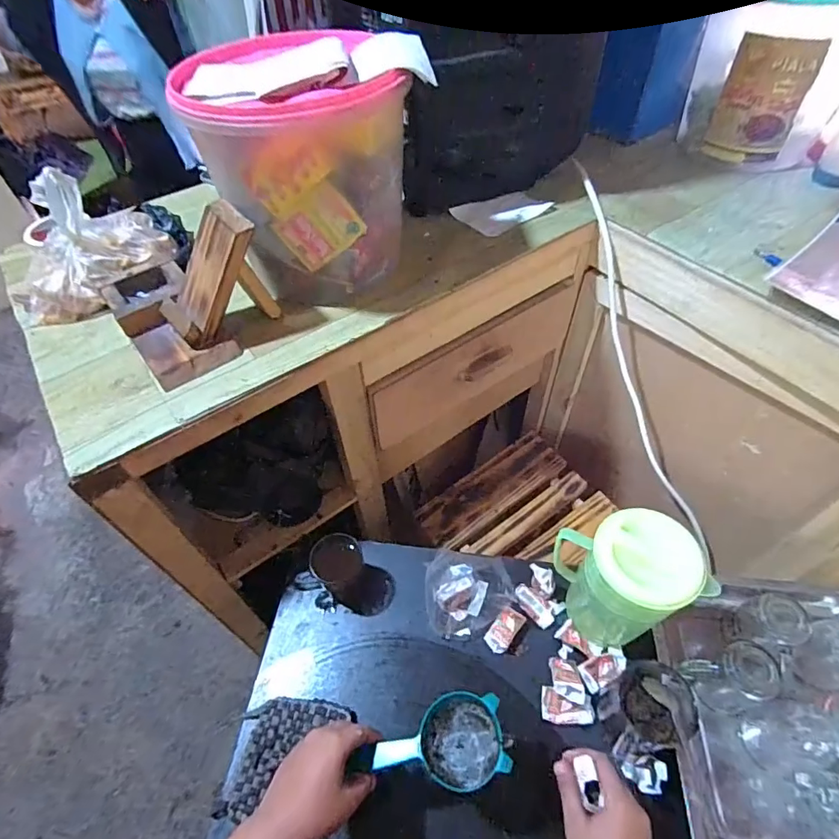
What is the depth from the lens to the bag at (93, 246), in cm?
62.7
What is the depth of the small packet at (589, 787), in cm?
46.0
